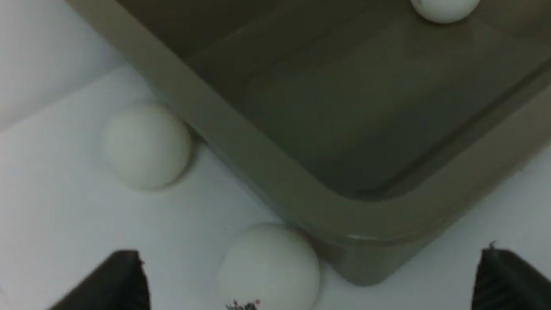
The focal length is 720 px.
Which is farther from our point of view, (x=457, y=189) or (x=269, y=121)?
(x=269, y=121)

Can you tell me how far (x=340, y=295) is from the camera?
12.10 inches

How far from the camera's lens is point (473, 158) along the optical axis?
0.755 feet

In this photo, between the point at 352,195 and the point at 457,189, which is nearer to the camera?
the point at 457,189

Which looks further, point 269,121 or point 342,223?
point 269,121

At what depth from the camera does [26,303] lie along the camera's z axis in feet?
1.04

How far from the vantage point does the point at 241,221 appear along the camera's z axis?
1.099 ft

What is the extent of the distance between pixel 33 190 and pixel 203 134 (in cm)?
14.6

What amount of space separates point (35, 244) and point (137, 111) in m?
0.08

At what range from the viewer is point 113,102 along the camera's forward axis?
1.284ft

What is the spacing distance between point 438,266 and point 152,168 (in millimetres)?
134

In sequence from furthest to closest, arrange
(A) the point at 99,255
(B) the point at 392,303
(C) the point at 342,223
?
(A) the point at 99,255, (B) the point at 392,303, (C) the point at 342,223

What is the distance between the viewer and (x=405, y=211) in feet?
0.72

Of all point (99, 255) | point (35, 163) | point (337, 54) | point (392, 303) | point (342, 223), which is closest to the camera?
point (342, 223)

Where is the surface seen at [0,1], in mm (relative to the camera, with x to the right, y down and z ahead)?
(-129, -72, 341)

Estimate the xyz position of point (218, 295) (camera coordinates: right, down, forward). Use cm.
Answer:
(-2.4, 6.0, 31.2)

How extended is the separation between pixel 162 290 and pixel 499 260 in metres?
0.23

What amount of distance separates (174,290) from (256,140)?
0.10 m

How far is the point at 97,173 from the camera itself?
14.14 inches

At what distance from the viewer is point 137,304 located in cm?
10.9

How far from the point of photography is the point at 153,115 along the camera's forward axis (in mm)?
325

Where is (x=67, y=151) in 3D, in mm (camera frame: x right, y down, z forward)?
(-105, -2, 370)

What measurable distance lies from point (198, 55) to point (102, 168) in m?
0.09
